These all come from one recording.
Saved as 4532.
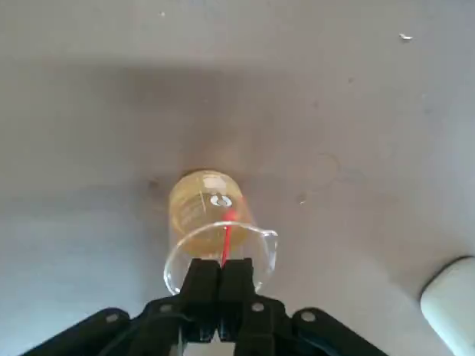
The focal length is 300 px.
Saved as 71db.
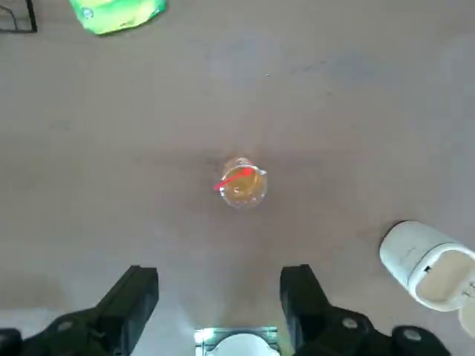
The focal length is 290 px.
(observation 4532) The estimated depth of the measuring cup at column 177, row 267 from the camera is 20.8 centimetres.
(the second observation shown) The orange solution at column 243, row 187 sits 53.3 centimetres from the camera.
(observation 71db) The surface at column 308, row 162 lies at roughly 57.8 centimetres from the camera.
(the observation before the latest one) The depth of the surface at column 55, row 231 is 26.9 centimetres.
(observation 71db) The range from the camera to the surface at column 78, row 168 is 54.7 centimetres.
